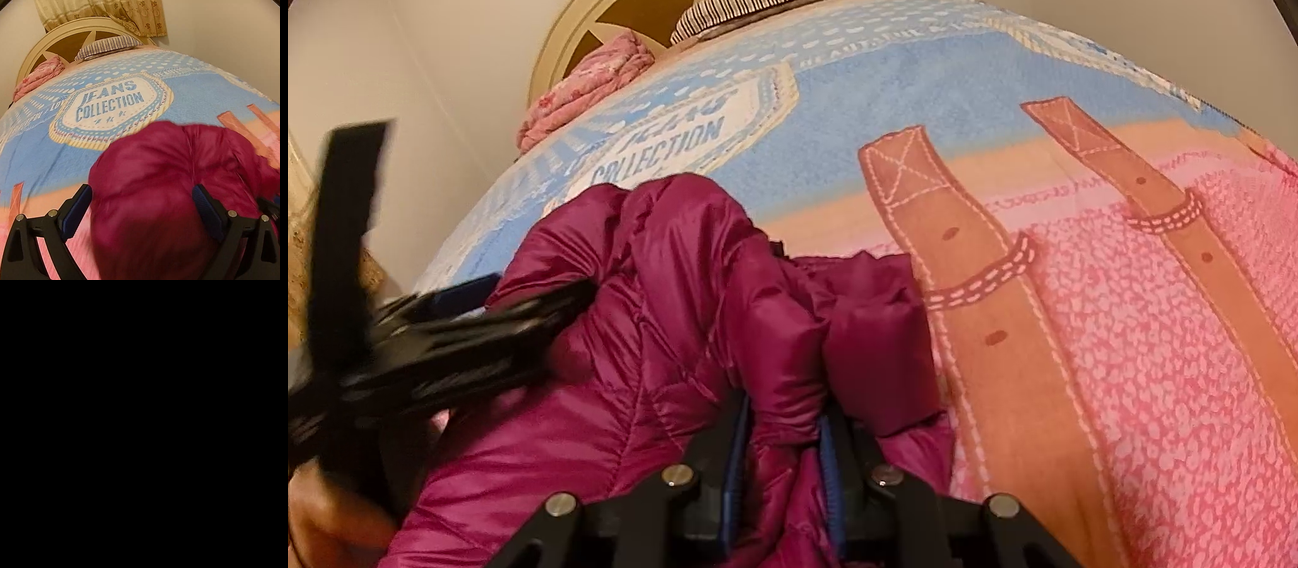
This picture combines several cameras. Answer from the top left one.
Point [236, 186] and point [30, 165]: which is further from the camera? Probably point [30, 165].
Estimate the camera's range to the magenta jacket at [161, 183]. 0.111 metres.
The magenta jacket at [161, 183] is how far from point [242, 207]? 0.090 metres or so.
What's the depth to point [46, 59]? Depth: 1.072 metres.
